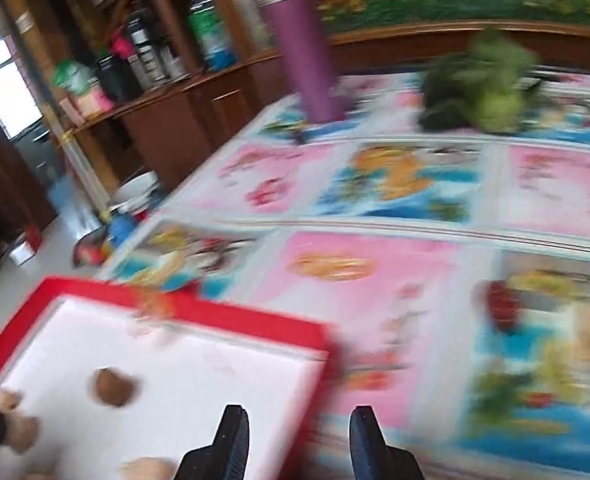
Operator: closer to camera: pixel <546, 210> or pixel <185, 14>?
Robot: Pixel <546, 210>
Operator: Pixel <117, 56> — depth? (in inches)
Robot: 56.0 in
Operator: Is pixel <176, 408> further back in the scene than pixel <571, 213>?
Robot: No
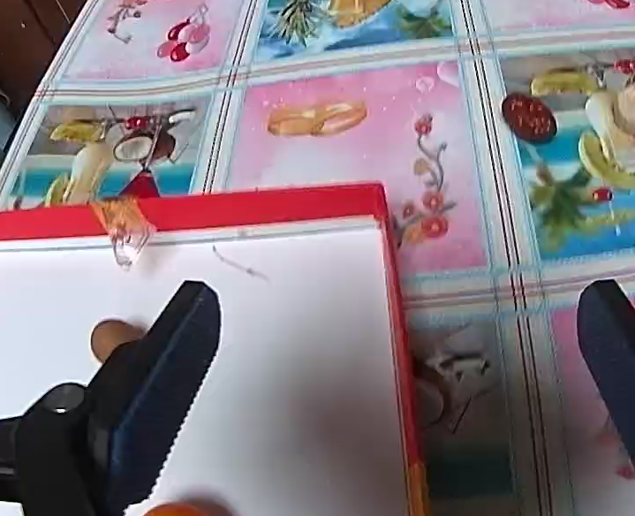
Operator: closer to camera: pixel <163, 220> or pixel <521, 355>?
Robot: Pixel <521, 355>
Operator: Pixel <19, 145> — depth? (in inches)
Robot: 12.2 in
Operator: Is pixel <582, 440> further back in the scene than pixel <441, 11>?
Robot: No
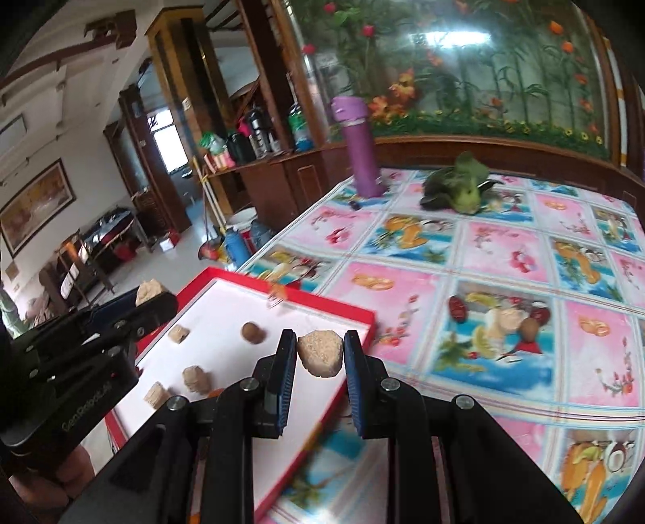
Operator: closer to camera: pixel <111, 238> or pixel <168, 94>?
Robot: Pixel <168, 94>
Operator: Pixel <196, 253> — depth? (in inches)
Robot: 94.7 in
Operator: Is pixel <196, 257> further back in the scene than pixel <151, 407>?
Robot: Yes
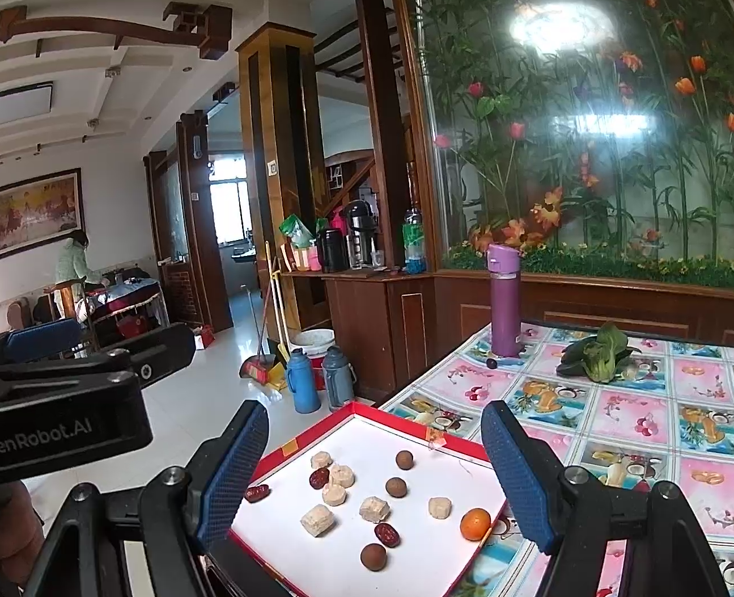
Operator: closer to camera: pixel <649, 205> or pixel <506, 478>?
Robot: Pixel <506, 478>
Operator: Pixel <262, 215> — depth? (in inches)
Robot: 89.8 in
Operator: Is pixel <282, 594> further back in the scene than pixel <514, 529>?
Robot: No
